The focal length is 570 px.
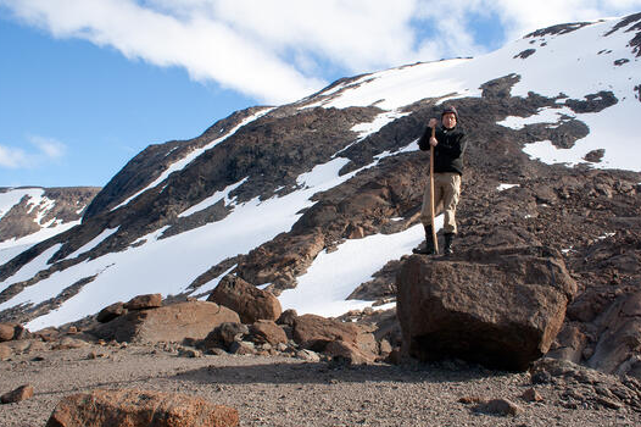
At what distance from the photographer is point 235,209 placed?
44.6m

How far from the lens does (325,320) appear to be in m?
11.8

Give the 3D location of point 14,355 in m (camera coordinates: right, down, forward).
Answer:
(-5.50, 2.56, 10.50)

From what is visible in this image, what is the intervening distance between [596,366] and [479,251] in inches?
243

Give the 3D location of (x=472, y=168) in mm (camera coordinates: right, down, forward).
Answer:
(9095, -2668, 33551)

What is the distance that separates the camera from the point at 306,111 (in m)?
60.6

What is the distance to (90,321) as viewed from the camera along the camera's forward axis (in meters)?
27.4

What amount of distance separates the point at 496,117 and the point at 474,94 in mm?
10574

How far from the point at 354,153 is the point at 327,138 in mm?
6458

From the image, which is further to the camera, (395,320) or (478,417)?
(395,320)

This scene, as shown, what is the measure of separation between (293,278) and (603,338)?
52.0ft

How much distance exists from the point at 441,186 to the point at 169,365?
4826 mm

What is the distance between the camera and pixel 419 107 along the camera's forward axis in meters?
52.9

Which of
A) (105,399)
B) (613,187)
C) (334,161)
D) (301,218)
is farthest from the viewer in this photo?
(334,161)

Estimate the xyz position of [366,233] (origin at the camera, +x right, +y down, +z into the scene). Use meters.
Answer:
(2.38, 1.04, 29.25)

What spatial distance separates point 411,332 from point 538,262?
1836 mm

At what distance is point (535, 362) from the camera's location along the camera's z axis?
7.28 metres

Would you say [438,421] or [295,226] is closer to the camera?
[438,421]

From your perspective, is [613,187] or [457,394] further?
[613,187]

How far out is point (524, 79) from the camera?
52.7 m

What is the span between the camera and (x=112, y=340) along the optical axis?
11.8 meters

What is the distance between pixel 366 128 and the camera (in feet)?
168

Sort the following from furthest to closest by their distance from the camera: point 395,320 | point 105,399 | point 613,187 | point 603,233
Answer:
point 613,187, point 603,233, point 395,320, point 105,399
